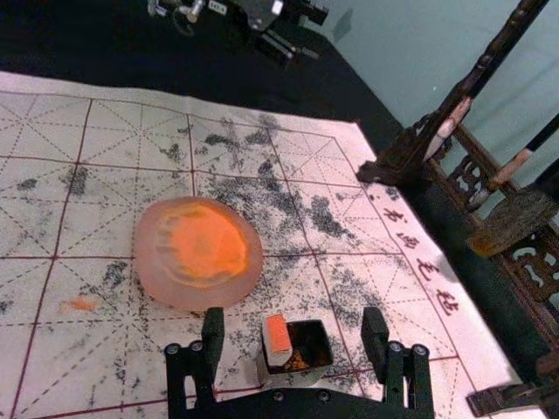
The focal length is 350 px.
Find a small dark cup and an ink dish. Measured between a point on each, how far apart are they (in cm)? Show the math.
Small dark cup: at (293, 381), depth ≈ 19.7 cm
Ink dish: at (150, 278), depth ≈ 23.1 cm
Difference across the image ≈ 10.8 cm
Depth difference = 23.1 - 19.7 = 3.4 cm
Total distance = √(difference across the image² + depth difference²) = √(10.8² + 3.4²) = 11.3 cm
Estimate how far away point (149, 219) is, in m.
0.266
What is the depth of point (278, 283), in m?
0.274
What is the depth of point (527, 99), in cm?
40.0
